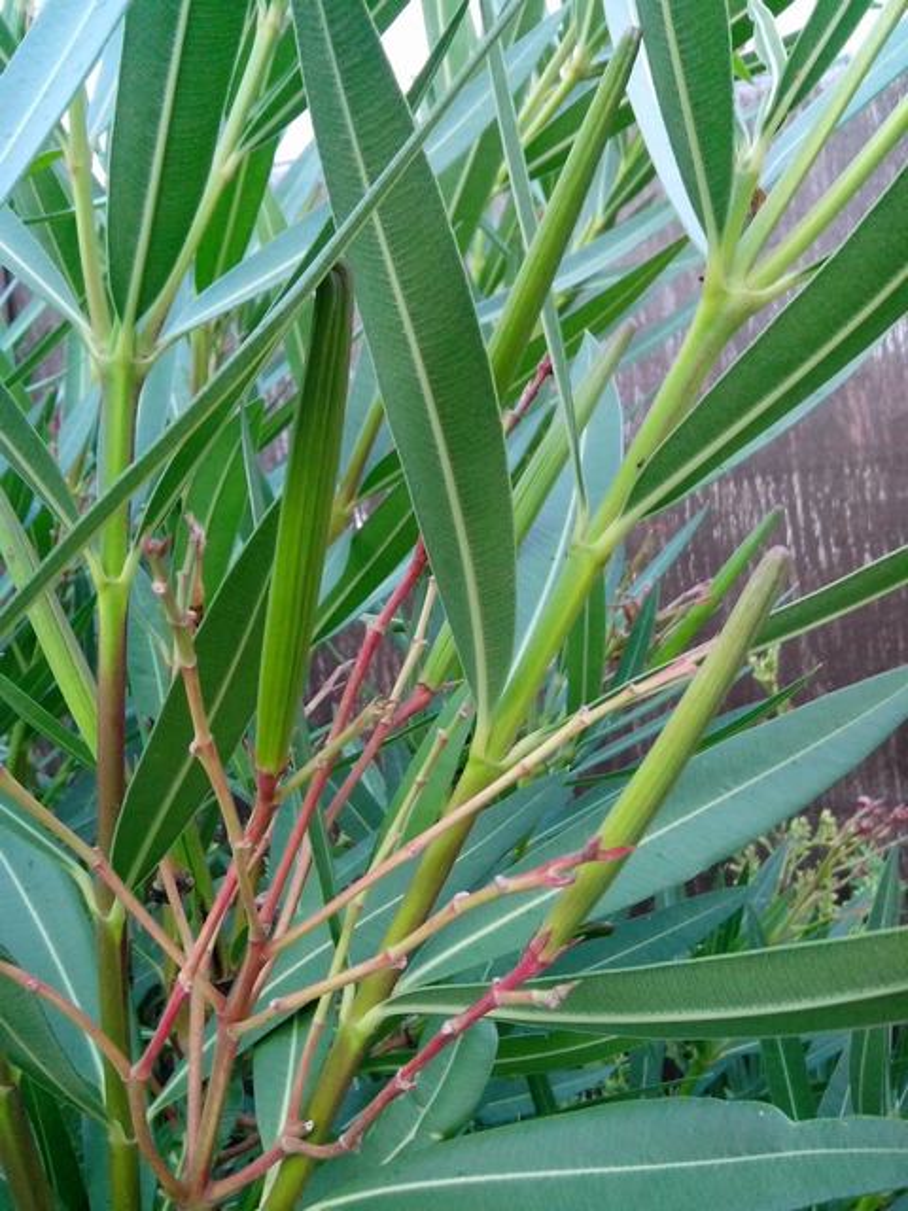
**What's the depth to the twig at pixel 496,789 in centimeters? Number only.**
35.9

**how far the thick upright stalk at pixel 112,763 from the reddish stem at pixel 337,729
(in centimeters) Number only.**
5.8

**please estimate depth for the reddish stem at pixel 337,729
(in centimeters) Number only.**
42.9

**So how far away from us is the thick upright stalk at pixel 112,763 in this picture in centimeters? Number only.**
43.6

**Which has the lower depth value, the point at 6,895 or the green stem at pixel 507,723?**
green stem at pixel 507,723

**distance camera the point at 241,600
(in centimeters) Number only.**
40.7

